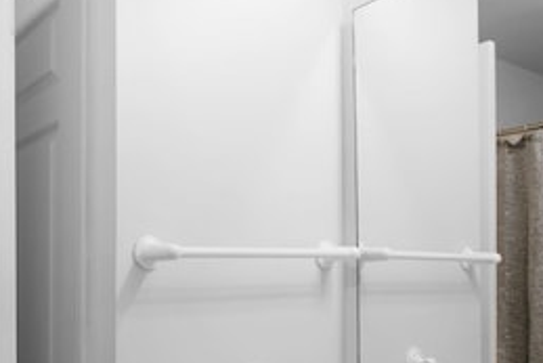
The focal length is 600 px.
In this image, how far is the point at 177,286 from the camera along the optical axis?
108 centimetres

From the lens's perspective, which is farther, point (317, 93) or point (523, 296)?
point (317, 93)

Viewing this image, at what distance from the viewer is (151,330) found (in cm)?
103

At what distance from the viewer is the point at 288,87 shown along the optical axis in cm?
135

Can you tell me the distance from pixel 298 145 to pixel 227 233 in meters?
0.28

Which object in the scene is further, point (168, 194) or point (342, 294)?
point (342, 294)

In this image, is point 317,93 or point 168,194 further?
point 317,93

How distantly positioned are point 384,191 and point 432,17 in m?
0.35

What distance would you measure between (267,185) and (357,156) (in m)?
0.25

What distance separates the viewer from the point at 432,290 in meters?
1.28

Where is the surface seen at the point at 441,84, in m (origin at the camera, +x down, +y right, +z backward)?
(-0.18, 0.31, -1.33)

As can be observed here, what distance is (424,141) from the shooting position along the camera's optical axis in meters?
1.33

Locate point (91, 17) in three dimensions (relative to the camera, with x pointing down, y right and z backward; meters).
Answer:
(-0.31, -0.34, -1.13)

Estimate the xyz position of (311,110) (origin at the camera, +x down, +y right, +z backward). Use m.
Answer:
(-0.15, 0.07, -1.39)

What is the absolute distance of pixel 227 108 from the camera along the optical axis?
4.00 ft

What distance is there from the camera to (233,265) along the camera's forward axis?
1.18 m

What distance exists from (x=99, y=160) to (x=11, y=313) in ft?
1.08

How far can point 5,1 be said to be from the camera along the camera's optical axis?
0.93 m

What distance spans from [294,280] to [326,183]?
9.1 inches

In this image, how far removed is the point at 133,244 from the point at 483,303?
2.13 feet

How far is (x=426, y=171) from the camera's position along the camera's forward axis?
4.34ft
